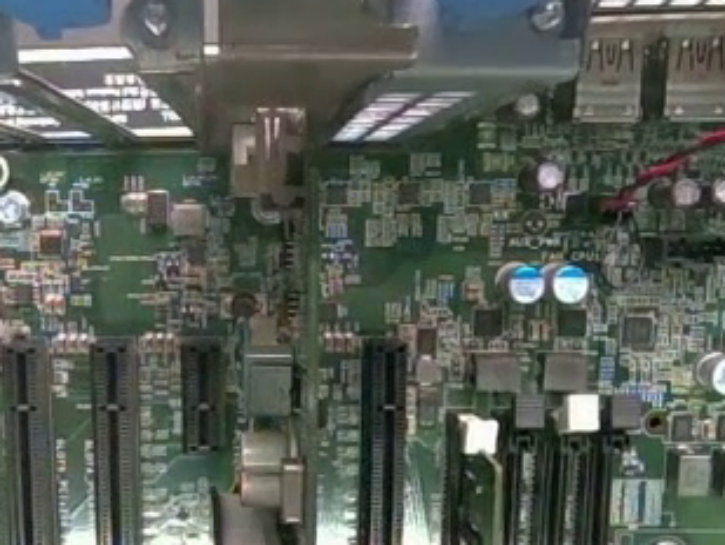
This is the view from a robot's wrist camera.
- closer to viewer the surface at (87, 52) vs the surface at (683, 196): the surface at (87, 52)
- the surface at (378, 198) depth value: 0.212m
- spatial distance the surface at (482, 449) to the surface at (369, 400): 0.028m
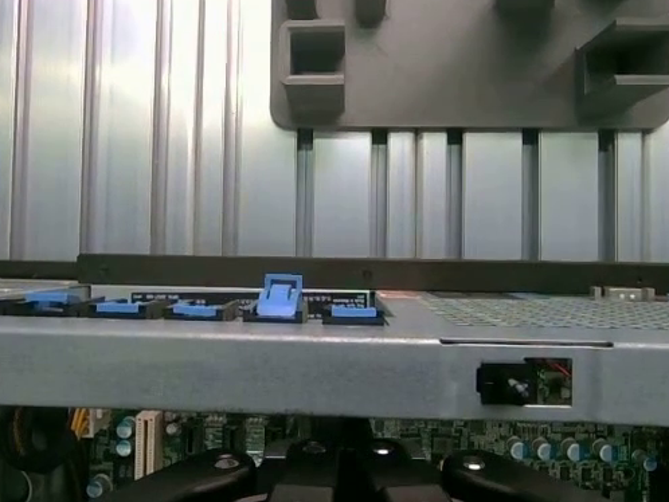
- closer to viewer the surface at (576, 124) vs the surface at (371, 448): the surface at (371, 448)
- the surface at (505, 153) depth value: 0.283m
- spatial distance the surface at (92, 79) to the surface at (353, 32): 0.145m
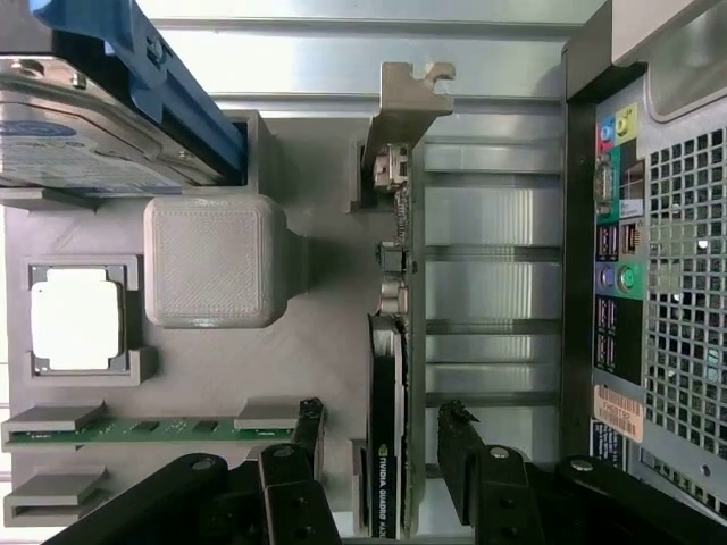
- closer to viewer the surface at (222, 276) vs the surface at (217, 443): the surface at (222, 276)
- the surface at (420, 23) depth value: 0.238m
- spatial distance the surface at (550, 502) to the surface at (420, 23): 0.234m
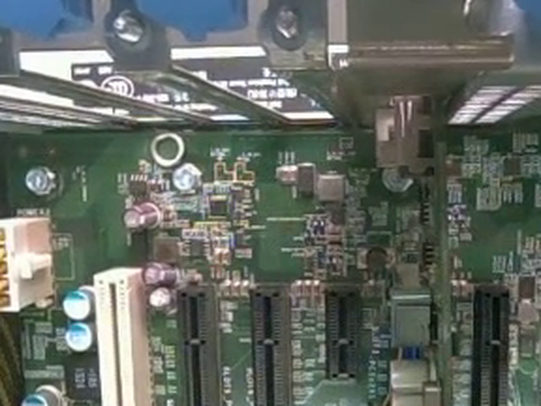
- closer to viewer the surface at (404, 17) vs the surface at (68, 324): the surface at (404, 17)
- the surface at (207, 343) depth value: 0.212m
- spatial distance the surface at (68, 324) to the surface at (404, 17): 0.156m
